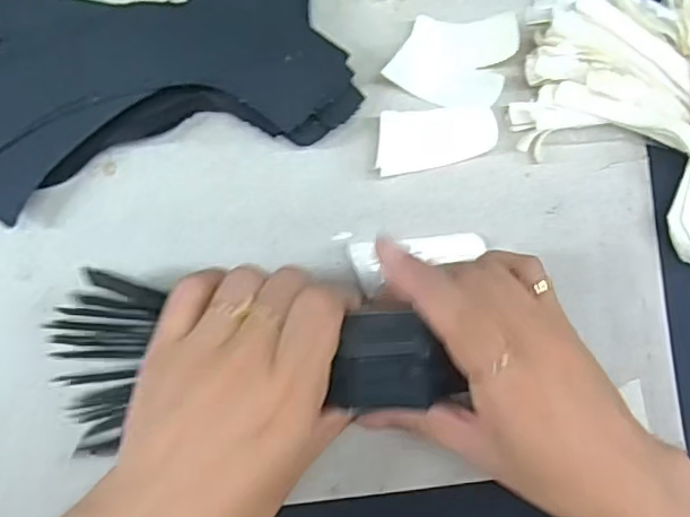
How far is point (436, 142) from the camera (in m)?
0.33
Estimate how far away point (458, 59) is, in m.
0.33
